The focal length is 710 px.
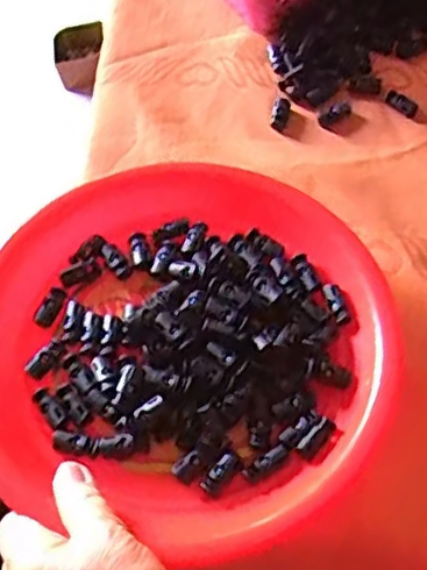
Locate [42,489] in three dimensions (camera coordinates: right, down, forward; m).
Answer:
(-0.093, 0.111, 0.389)

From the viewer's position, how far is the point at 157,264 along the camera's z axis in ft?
1.531

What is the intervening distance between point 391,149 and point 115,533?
13.91 inches

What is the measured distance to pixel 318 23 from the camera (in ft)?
1.934

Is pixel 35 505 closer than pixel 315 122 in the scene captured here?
Yes

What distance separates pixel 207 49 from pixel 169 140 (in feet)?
0.375

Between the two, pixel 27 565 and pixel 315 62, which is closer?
pixel 27 565

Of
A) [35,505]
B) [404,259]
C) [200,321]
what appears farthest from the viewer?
[404,259]

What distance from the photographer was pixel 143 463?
0.408 meters

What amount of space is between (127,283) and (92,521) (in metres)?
0.169

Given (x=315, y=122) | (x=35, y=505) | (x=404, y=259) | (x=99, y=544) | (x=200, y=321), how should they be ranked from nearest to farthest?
(x=99, y=544) < (x=35, y=505) < (x=200, y=321) < (x=404, y=259) < (x=315, y=122)

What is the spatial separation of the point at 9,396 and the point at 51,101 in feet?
3.230

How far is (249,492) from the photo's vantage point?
1.305ft

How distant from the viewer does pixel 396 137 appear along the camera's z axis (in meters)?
0.548

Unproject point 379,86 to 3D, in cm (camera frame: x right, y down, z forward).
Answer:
(13.6, -16.2, 57.8)

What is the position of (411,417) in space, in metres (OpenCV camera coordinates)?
(0.115, 0.077, 0.409)

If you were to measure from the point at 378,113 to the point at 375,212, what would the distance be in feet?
0.331

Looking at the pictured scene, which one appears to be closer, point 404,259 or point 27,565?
point 27,565

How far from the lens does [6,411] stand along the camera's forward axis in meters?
0.420

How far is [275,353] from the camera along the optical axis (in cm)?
42.6

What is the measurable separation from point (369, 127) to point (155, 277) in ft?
0.718

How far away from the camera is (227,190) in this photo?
0.486 m

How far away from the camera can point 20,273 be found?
0.457 m
